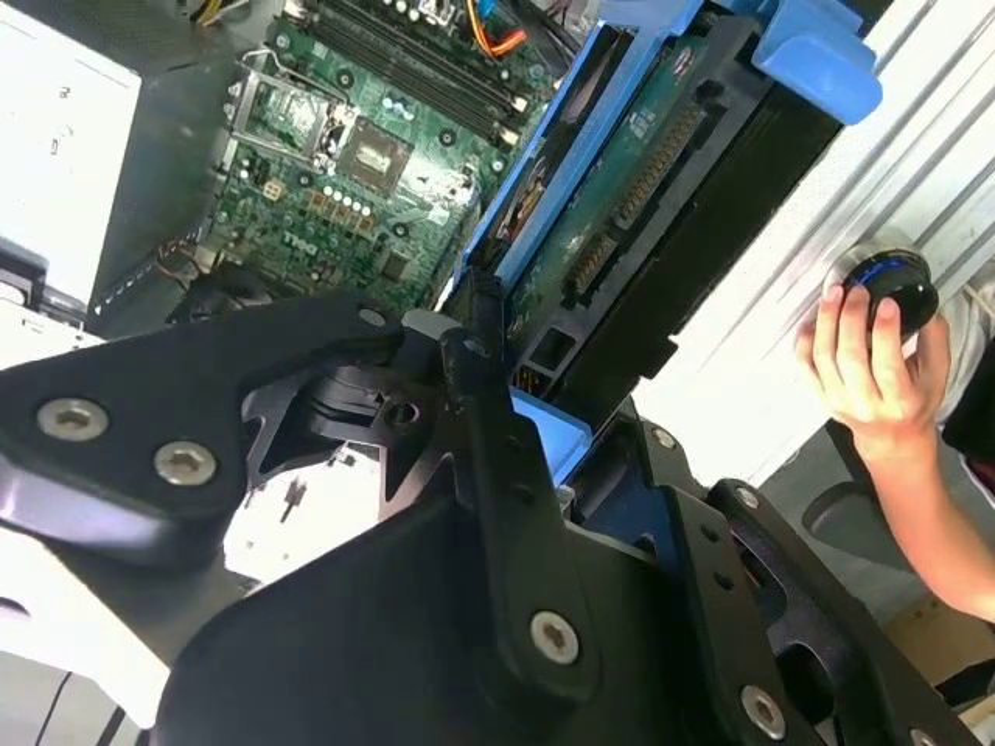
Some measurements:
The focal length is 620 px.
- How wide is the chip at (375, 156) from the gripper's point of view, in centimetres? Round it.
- 4 cm.
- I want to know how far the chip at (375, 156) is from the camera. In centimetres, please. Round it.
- 42 cm.
